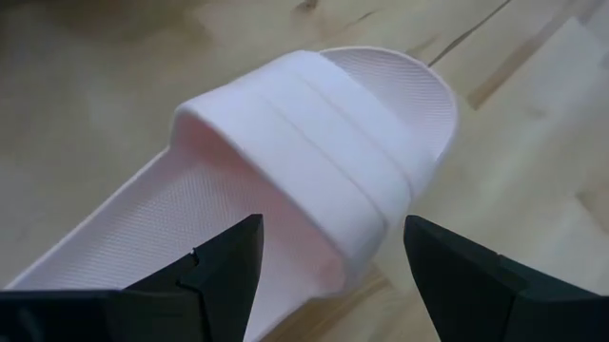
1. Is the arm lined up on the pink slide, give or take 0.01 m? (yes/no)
no
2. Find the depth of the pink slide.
0.110 m
